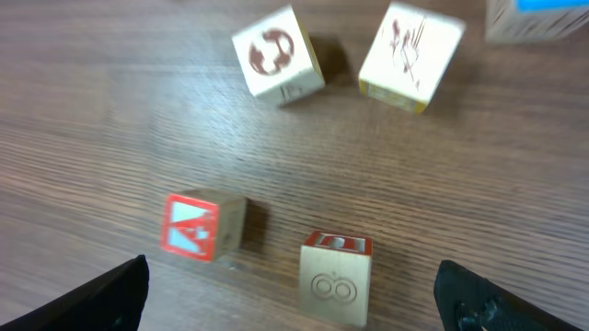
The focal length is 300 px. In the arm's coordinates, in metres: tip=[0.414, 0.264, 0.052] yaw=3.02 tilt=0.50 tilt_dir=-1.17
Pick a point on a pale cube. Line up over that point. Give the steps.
Pale cube: pixel (336, 277)
Where the gripper would land: (312, 247)
Gap right in the image ≈ 0.010 m
Gap up in the image ≈ -0.011 m
Image right, in the arm's axes = (cos(yaw), sin(yaw)) = (cos(3.02), sin(3.02)) = (-0.993, 0.121)
Image up, in the arm's axes = (-sin(yaw), cos(yaw)) = (-0.121, -0.993)
Move = gap right × image right + gap up × image up = 0.010 × (-0.993, 0.121) + (-0.011) × (-0.121, -0.993) = (-0.009, 0.012) m
Target = tip + move = (0.414, 0.264) + (-0.009, 0.012) = (0.405, 0.276) m
Distance to move = √((-0.009)² + 0.012²) = 0.015 m
Lined up already (within 0.02 m)? 0.015 < 0.02, so yes
